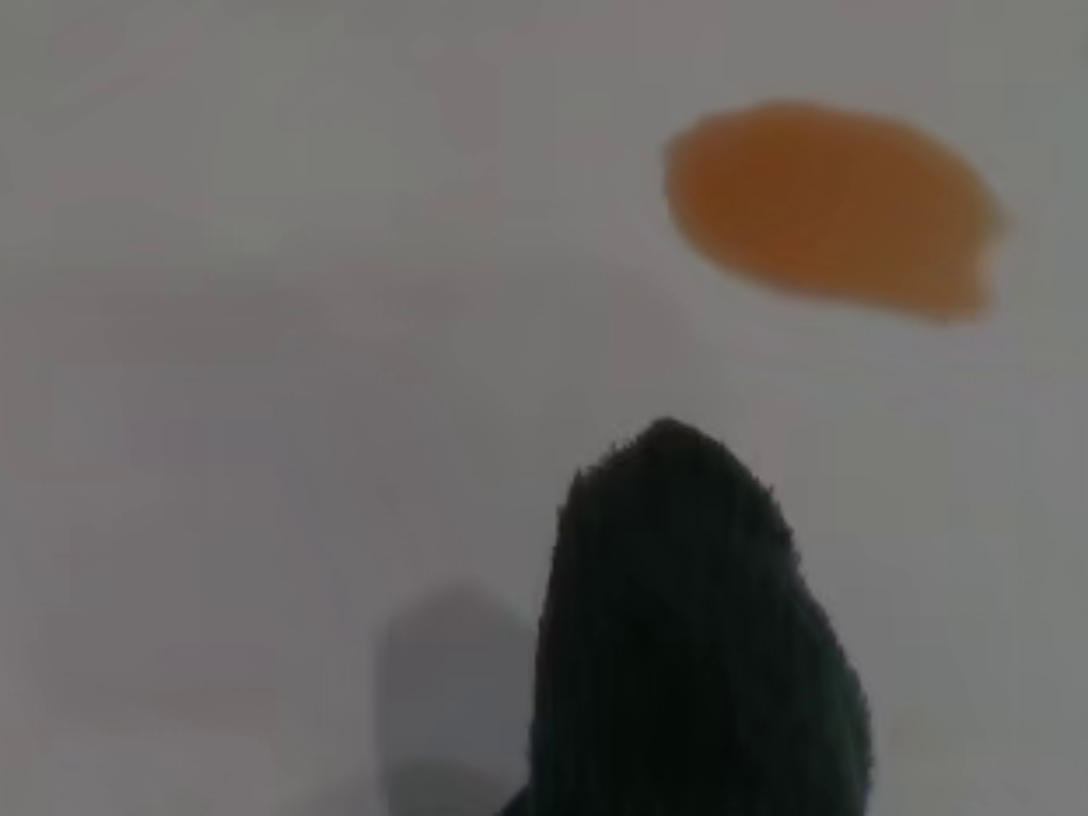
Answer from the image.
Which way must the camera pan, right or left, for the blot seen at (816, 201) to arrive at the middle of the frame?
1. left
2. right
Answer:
2
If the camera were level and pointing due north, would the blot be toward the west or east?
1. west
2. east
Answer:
2
